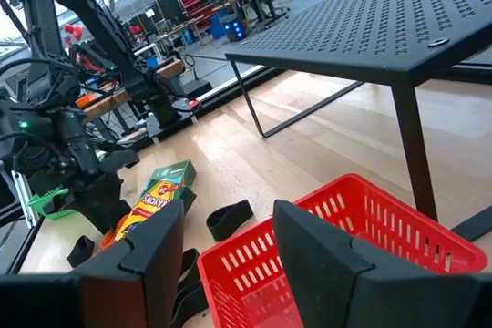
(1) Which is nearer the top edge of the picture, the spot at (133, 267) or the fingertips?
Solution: The fingertips.
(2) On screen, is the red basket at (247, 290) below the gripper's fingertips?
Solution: Yes.
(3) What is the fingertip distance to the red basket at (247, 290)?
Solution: 0.179 meters.
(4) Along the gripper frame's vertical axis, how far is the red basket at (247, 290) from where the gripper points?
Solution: Down by 0.141 meters.
